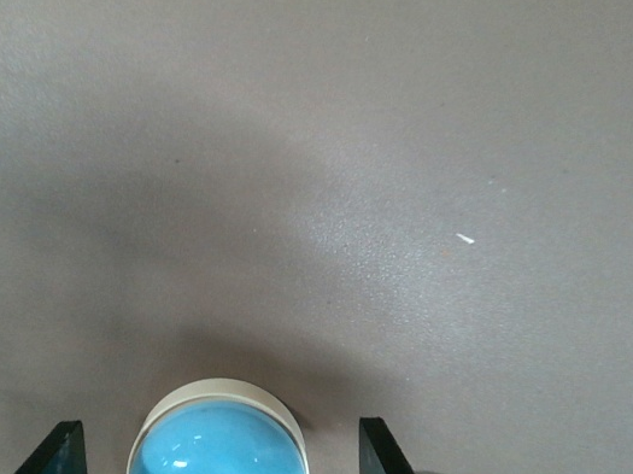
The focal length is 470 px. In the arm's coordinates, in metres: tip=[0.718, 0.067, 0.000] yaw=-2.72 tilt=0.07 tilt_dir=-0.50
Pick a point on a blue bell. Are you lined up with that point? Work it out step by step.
Blue bell: pixel (217, 461)
Spot straight below the gripper: (221, 427)
Offset right in the image ≈ 0.003 m
Offset up in the image ≈ 0.004 m
Image right, in the arm's axes = (cos(yaw), sin(yaw)) = (cos(-2.72), sin(-2.72)) = (-0.912, -0.409)
Image up, in the arm's axes = (-sin(yaw), cos(yaw)) = (0.409, -0.912)
Move = offset right × image right + offset up × image up = 0.003 × (-0.912, -0.409) + 0.004 × (0.409, -0.912) = (-0.001, -0.005) m
Target = tip + move = (0.718, 0.067) + (-0.001, -0.005) = (0.717, 0.062) m
Distance to move = √((-0.001)² + (-0.005)²) = 0.005 m
Lined up (within 0.02 m)? 0.005 < 0.02, so yes
